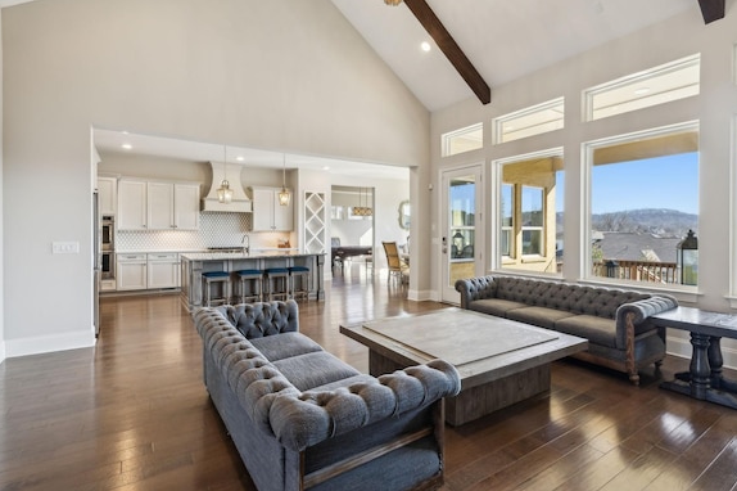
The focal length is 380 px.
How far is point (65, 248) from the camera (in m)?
4.273
